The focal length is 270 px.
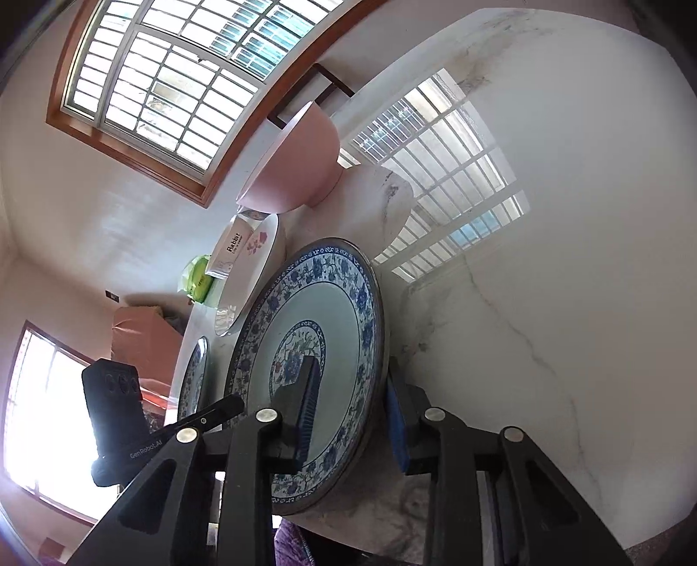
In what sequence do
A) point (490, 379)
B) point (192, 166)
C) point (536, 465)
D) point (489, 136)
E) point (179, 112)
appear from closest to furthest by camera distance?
point (536, 465)
point (490, 379)
point (489, 136)
point (179, 112)
point (192, 166)

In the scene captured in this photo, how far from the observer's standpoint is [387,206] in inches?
7.64

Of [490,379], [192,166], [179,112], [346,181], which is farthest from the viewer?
[192,166]

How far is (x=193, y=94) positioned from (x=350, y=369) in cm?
164.7

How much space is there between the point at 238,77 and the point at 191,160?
62.2 centimetres

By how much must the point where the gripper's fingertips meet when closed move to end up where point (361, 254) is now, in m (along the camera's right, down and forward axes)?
(0.007, -0.061, 0.025)

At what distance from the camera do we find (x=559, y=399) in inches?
2.61

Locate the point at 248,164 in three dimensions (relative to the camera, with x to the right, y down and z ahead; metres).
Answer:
(-0.503, -0.671, 1.179)

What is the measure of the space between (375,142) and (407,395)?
0.903 ft

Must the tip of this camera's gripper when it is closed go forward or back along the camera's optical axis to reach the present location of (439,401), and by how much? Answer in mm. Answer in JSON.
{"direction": "back", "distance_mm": 25}

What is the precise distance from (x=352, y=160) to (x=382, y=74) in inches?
12.99

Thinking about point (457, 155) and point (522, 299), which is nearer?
point (522, 299)

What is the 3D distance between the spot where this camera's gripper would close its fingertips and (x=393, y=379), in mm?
36

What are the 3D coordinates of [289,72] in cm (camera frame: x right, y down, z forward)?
(-24.5, -93.6, 81.3)

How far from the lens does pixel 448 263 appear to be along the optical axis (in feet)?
0.428

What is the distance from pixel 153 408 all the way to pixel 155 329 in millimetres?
974

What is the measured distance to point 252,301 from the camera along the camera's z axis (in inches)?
9.91

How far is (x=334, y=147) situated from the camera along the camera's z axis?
0.801ft

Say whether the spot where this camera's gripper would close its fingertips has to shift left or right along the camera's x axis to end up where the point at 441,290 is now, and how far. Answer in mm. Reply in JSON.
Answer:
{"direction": "right", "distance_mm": 46}

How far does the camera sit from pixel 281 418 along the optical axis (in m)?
0.075

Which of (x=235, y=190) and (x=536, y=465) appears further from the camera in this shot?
(x=235, y=190)

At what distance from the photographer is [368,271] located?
5.62 inches

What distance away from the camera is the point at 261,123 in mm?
1004

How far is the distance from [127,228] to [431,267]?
84.17 inches

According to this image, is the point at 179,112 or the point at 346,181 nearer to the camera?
the point at 346,181

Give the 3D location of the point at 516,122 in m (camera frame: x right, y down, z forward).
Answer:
(0.111, -0.114, 0.122)

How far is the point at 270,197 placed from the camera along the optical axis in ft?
0.843
